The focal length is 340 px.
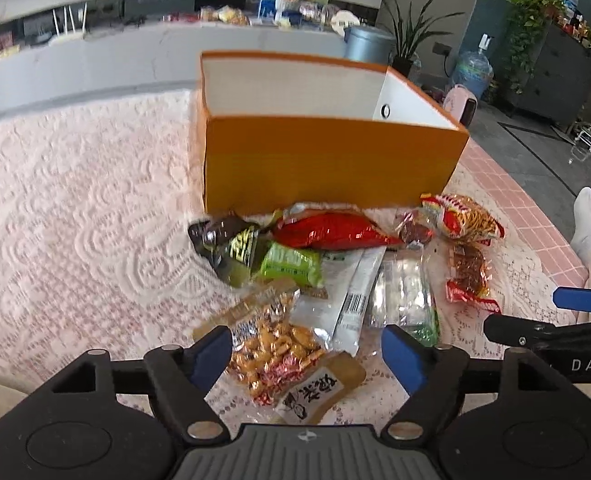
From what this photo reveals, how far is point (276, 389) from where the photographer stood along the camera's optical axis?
0.223 metres

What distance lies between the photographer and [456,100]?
1667 mm

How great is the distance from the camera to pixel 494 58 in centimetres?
213.2

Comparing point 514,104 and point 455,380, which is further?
point 514,104

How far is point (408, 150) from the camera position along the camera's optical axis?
0.344 metres

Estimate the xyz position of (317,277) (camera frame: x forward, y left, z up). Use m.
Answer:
(0.267, -0.017, -0.029)

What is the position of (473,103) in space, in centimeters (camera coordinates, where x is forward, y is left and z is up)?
(159.1, -97.5, 76.6)

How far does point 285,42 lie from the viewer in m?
1.562

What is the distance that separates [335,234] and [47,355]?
27.4cm

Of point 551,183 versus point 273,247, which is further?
point 551,183

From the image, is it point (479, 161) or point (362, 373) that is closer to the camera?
point (362, 373)

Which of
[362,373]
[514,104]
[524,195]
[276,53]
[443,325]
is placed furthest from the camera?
[514,104]

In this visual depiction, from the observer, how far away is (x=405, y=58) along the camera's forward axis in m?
1.852

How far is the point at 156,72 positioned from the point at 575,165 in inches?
118.37

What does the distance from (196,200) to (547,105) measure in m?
3.279

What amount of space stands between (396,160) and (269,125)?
0.148m

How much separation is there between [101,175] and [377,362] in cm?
37.5

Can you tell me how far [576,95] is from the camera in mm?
2258

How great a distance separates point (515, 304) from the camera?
1.093 ft

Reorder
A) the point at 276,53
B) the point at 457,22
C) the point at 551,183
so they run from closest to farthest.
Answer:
the point at 276,53, the point at 551,183, the point at 457,22

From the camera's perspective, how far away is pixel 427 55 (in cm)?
208.6

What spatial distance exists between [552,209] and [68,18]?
2.713 m

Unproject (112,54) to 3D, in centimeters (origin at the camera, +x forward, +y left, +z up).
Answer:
(131.6, 90.4, 91.6)
